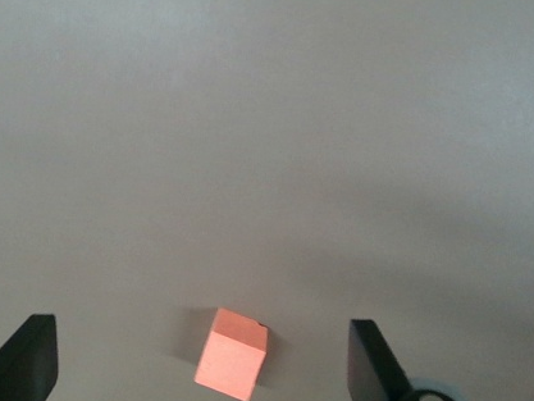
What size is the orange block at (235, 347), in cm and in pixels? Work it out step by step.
Physical size ≈ 8.4 cm
Endpoints: (219, 393), (247, 317)
Size in the image = √((247 − 219)² + (393 − 317)²) = 81 px
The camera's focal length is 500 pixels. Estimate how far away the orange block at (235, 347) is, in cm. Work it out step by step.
Distance from the camera = focal length × physical size / size in the image = 500 × 8.4 / 81 = 51.9 cm
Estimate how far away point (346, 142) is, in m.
0.534
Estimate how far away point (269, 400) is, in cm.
58.6
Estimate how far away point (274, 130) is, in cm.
53.9
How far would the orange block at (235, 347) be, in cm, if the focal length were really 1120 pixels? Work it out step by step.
Distance from the camera = focal length × physical size / size in the image = 1120 × 8.4 / 81 = 116.1 cm
